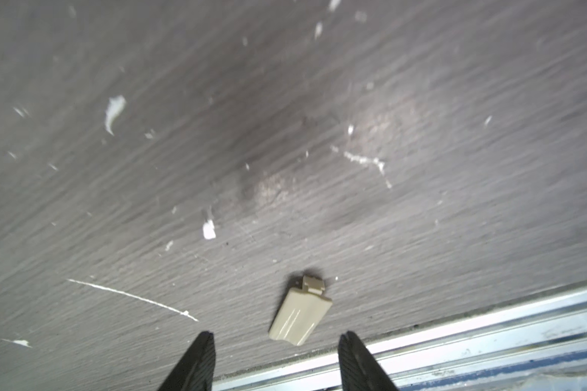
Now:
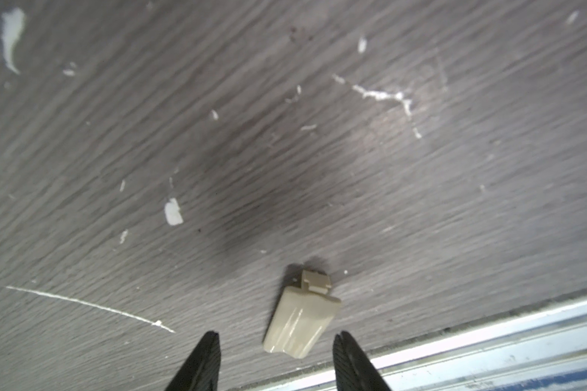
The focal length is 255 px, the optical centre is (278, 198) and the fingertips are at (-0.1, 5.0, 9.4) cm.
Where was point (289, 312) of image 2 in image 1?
[291, 308]
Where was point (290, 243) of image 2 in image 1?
[295, 255]
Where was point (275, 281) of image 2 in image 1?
[282, 283]
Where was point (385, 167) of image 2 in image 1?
[366, 205]
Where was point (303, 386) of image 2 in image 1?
[299, 370]
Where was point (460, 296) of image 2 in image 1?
[424, 300]
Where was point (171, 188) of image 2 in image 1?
[210, 213]
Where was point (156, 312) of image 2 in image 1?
[185, 304]
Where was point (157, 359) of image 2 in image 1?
[181, 342]
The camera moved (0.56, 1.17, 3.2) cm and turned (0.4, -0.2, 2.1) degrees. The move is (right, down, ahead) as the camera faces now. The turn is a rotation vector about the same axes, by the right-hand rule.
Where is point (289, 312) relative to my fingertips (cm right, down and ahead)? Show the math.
Same point in image 1: (291, 308)
Lens distortion: small
Corrected for the turn = (291, 308) rotated by (-0.4, 0.2, -2.1) degrees = (296, 310)
Parallax in x = 296 - 289 = 7 px, too small to triangulate
Depth ~ 10.8 cm
Right of the camera ~ 0.5 cm
Down from the camera ~ 4.5 cm
Offset = (right, down, depth) - fingertips = (0.5, 4.5, 10.8) - (-0.1, 5.0, 9.4) = (0.6, -0.5, 1.4) cm
Is that point where the fingertips would close? maybe
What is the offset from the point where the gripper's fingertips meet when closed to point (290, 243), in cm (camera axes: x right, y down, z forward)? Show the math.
Same point in image 1: (295, 255)
Lens distortion: small, but non-square pixels can throw off triangulation
Depth ~ 9.9 cm
Right of the camera ~ 0.5 cm
Down from the camera ~ 1.6 cm
Offset = (right, down, depth) - fingertips = (0.5, 1.6, 9.9) - (-0.1, 5.0, 9.4) = (0.6, -3.4, 0.5) cm
Is that point where the fingertips would close? no
